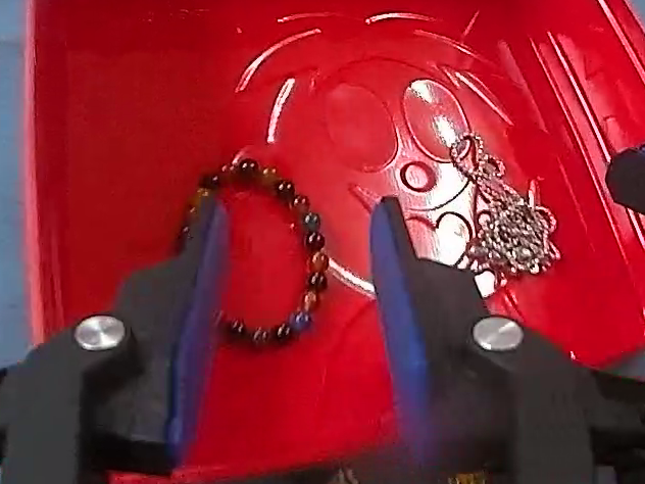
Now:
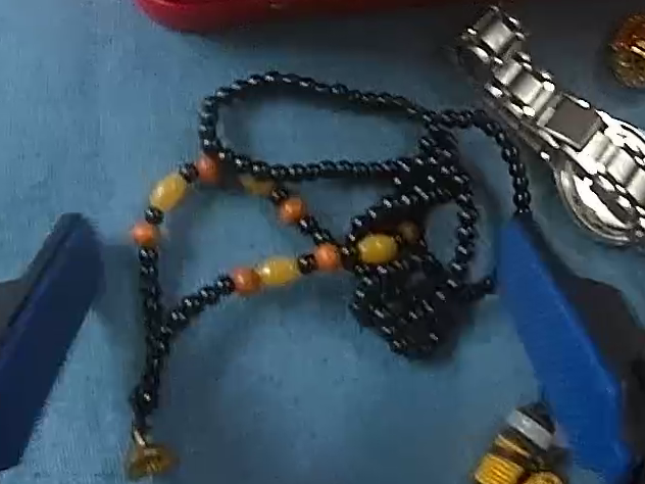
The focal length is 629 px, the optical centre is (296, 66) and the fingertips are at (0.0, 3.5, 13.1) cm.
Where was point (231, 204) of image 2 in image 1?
out of view
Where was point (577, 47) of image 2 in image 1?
[408, 478]
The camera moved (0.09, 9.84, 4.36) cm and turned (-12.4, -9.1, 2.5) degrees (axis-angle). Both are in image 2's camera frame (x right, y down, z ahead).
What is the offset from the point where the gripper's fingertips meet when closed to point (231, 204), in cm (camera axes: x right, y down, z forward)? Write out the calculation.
In image 1: out of view, so can't triangulate
Depth by eye: about 11.9 cm
Right of the camera = (x - centre x) * depth / focal length = (231 - 296) * 11.9 / 629 = -1.2 cm
Down from the camera = (y - centre y) * depth / focal length = (204 - 66) * 11.9 / 629 = 2.6 cm
Offset = (right, down, depth) - fingertips = (-1.2, 2.6, 11.9) - (0.0, 3.5, 13.1) = (-1.2, -0.9, -1.2) cm
Between the fingers? maybe
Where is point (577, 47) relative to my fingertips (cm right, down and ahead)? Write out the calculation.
In image 1: (408, 478)
Lens distortion: too large to triangulate
Depth by eye: about 14.5 cm
Right of the camera: about 7.0 cm
Down from the camera: about -0.5 cm
Offset = (right, down, depth) - fingertips = (7.0, -0.5, 14.5) - (0.0, 3.5, 13.1) = (7.0, -4.0, 1.4) cm
Between the fingers? no
